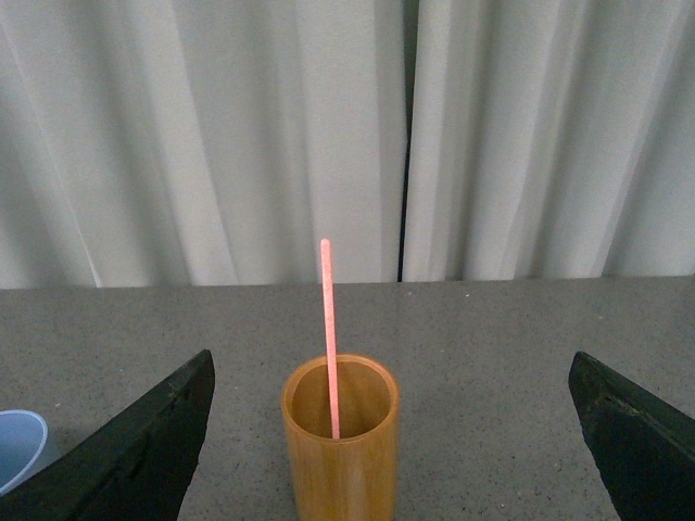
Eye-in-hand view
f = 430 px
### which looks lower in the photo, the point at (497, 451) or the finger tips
The point at (497, 451) is lower in the photo.

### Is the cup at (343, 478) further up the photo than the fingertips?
No.

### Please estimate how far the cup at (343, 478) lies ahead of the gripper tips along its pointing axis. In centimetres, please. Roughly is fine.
That'd be 9 centimetres.

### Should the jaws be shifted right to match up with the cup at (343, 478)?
no

